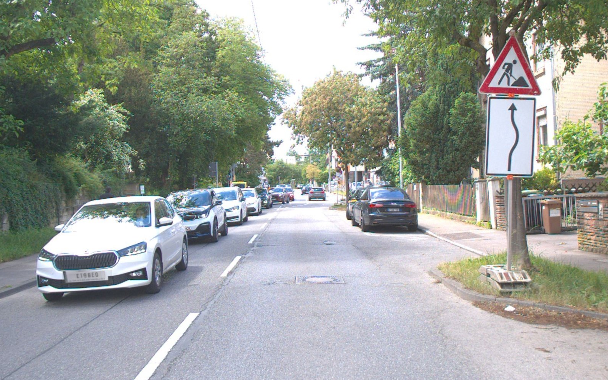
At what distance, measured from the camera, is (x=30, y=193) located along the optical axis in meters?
21.1

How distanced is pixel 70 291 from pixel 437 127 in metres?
22.7

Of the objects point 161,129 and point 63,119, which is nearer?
point 63,119

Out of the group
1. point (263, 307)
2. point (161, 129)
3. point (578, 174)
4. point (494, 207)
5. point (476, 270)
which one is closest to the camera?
point (263, 307)

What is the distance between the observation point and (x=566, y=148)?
1815 centimetres

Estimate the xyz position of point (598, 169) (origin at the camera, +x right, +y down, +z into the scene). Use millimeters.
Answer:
(10136, -658, 21131)

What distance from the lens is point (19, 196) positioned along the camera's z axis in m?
20.2

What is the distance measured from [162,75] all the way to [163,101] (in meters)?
5.14

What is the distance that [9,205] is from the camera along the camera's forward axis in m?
19.5

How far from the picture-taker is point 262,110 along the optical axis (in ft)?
179

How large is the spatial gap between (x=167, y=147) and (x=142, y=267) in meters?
32.3

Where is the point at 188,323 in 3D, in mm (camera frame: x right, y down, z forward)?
(-1344, 1483, 7195)

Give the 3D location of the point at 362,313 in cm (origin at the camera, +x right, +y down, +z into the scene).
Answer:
(71, 143, 751)

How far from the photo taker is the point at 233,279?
10.5 meters

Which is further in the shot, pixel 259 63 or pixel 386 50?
pixel 259 63

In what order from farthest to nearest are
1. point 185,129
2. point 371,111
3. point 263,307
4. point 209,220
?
point 185,129 → point 371,111 → point 209,220 → point 263,307

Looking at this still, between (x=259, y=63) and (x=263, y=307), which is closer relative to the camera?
(x=263, y=307)

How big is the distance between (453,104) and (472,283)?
70.3ft

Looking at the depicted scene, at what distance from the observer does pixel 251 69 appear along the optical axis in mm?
51913

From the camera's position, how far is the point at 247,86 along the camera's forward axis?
51825 mm

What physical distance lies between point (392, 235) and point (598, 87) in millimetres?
9056

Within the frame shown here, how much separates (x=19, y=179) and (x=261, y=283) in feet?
44.5

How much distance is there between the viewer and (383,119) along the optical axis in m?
38.0
